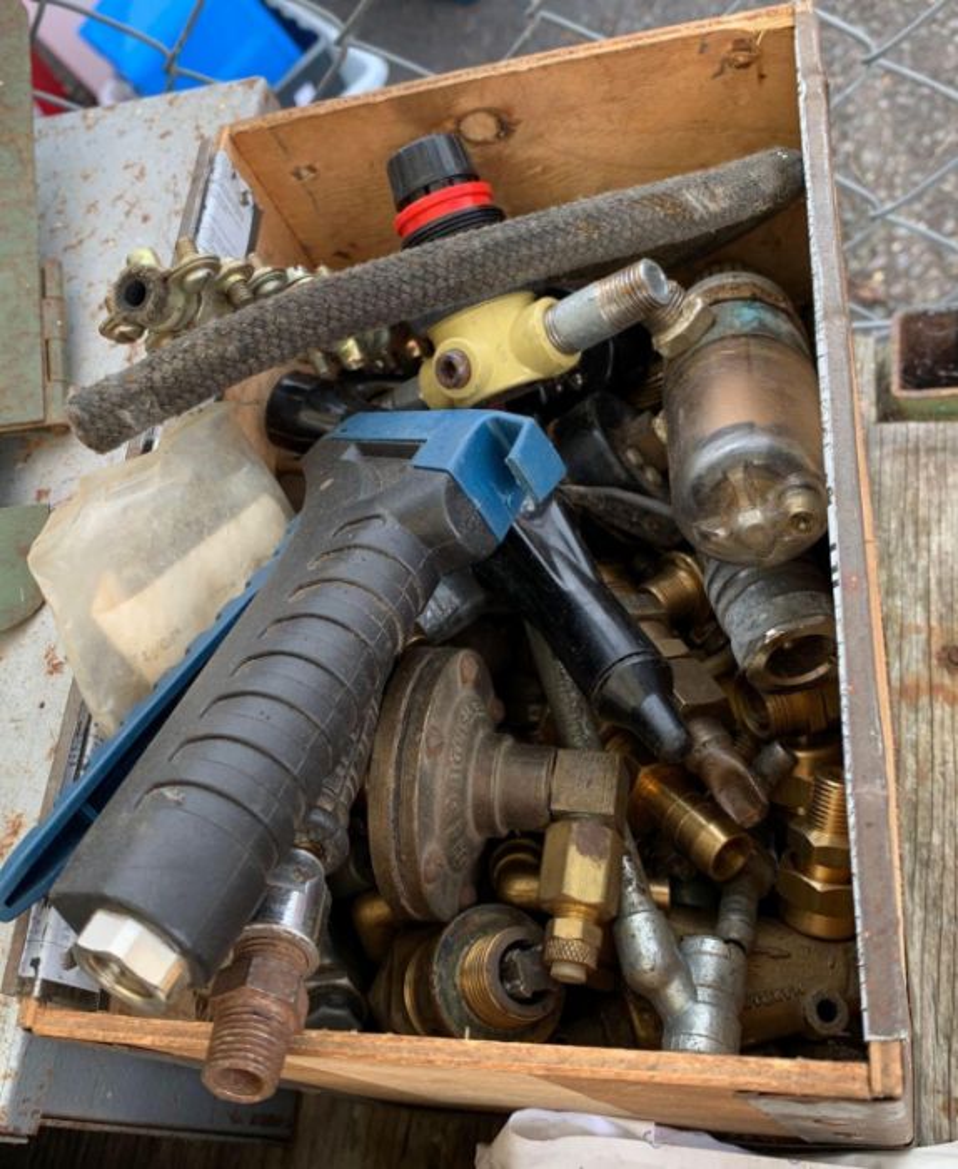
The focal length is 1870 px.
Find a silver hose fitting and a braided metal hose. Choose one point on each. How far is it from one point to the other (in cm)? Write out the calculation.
Silver hose fitting: at (695, 962), depth ≈ 54.5 cm
Braided metal hose: at (438, 283), depth ≈ 56.6 cm
Difference across the image ≈ 21.5 cm
Depth difference = 56.6 − 54.5 = 2.1 cm
Total distance = √(difference across the image² + depth difference²) = √(21.5² + 2.1²) = 21.6 cm
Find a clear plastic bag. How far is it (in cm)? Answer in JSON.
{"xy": [156, 556], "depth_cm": 57.2}
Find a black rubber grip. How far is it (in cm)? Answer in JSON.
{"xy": [272, 705], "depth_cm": 48.7}
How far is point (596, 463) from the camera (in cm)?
62.6
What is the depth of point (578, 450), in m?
0.628
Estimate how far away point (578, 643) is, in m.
0.569
